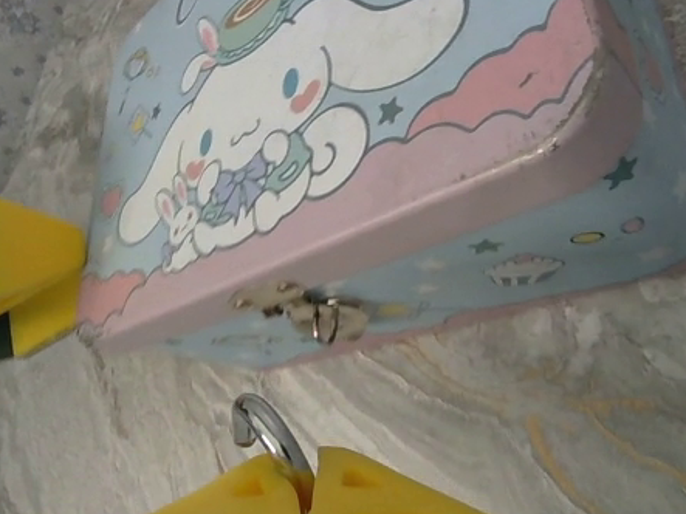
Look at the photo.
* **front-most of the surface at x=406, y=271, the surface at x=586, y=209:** surface at x=586, y=209
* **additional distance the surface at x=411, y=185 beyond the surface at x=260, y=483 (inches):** 1.0
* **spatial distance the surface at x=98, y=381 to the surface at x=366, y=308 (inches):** 9.0
